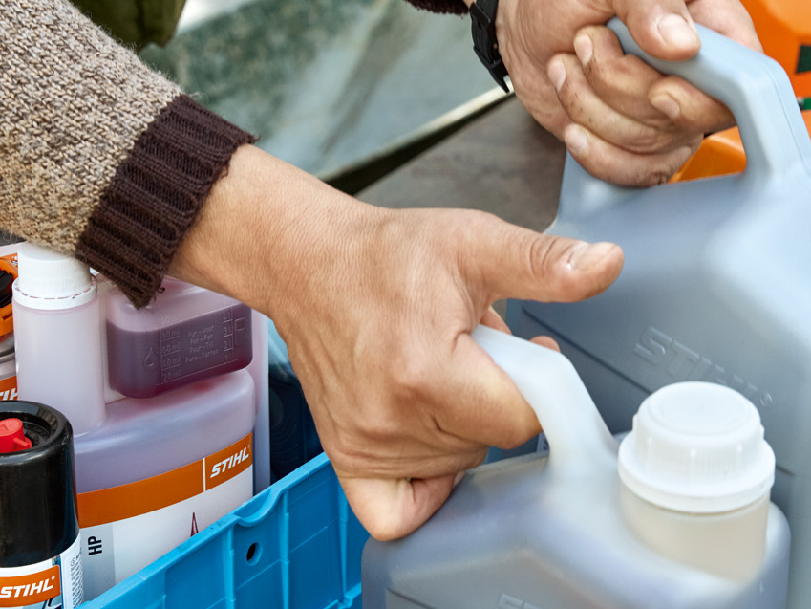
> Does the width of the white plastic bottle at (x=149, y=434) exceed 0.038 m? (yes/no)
Yes.
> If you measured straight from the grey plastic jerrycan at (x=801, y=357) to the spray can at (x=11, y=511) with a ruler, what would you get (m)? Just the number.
0.324
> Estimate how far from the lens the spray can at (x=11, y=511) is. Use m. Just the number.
0.843
